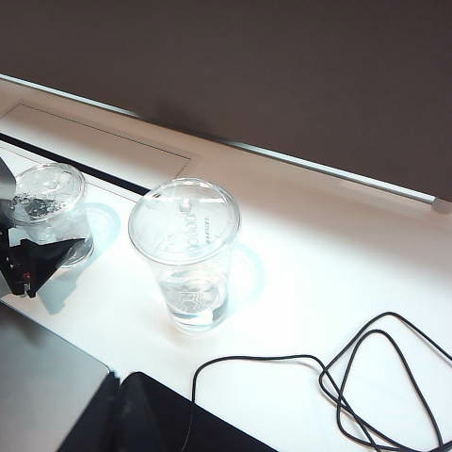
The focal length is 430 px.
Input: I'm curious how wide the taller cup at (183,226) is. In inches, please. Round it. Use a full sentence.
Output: The true width of the taller cup at (183,226) is 3 in.
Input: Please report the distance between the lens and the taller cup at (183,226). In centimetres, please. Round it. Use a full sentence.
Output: Relative to the camera, the taller cup at (183,226) sits at a depth of 36 cm.
